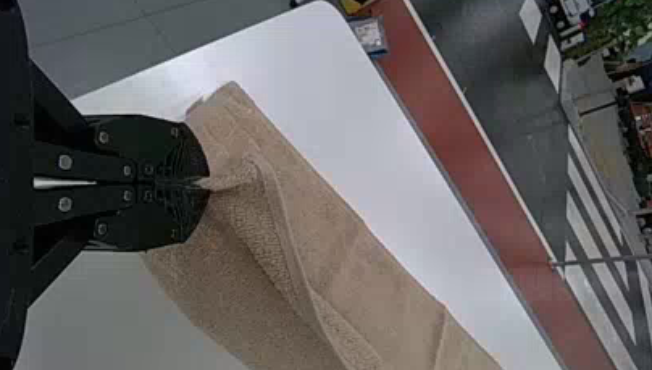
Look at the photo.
Question: camera to the spot at x=560, y=115 longer than camera to the spot at x=323, y=28?
Answer: Yes

Question: What is the distance between the spot at x=504, y=165 and the spot at x=585, y=121, measured point to point? No need to be exact. Tell me briefly.
Answer: 14 feet

Question: quick check: the spot at x=496, y=152 or the spot at x=585, y=121 closer to cam? Tell me briefly.
Answer: I'd say the spot at x=496, y=152.

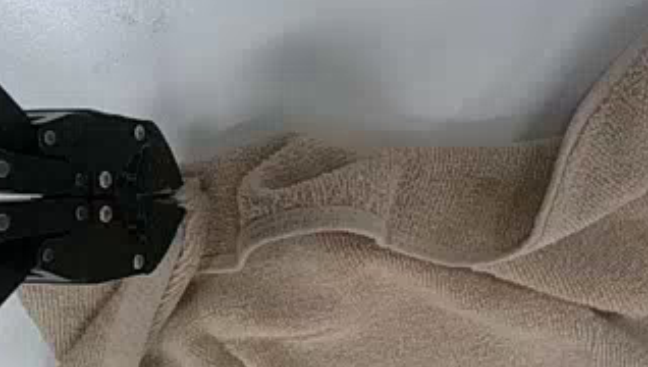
Question: camera to the spot at x=286, y=39 longer than camera to the spot at x=644, y=329?
Answer: No

Question: quick check: the spot at x=329, y=162 or the spot at x=274, y=312 closer to cam? Tell me briefly.
Answer: I'd say the spot at x=329, y=162.

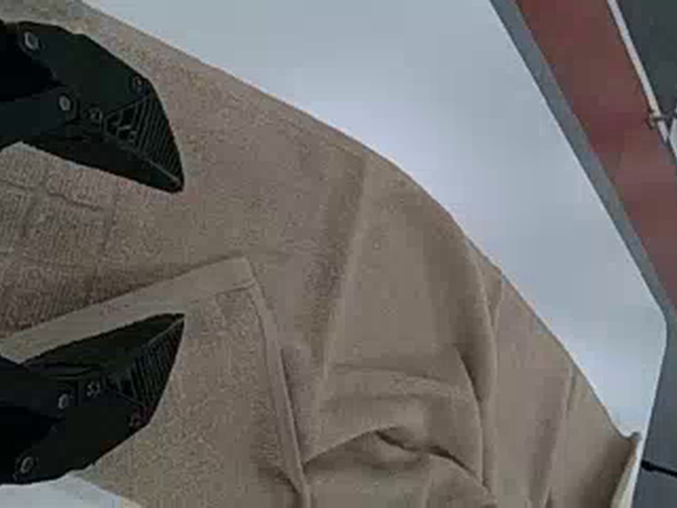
Question: camera to the spot at x=257, y=60 longer than camera to the spot at x=644, y=104?
Answer: No

Question: quick check: the spot at x=464, y=204 or the spot at x=671, y=123 closer to cam? Tell me briefly.
Answer: I'd say the spot at x=464, y=204.

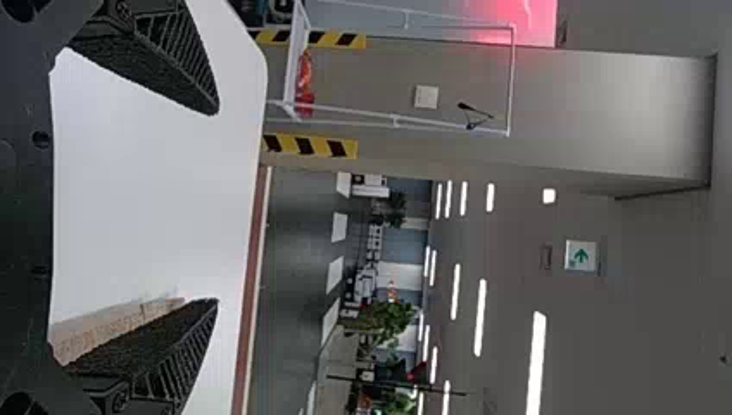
Question: camera to the spot at x=334, y=313 longer than camera to the spot at x=523, y=381?
Answer: Yes

Question: quick check: the spot at x=518, y=294 or the spot at x=668, y=142 closer to cam? Tell me briefly.
Answer: I'd say the spot at x=668, y=142.

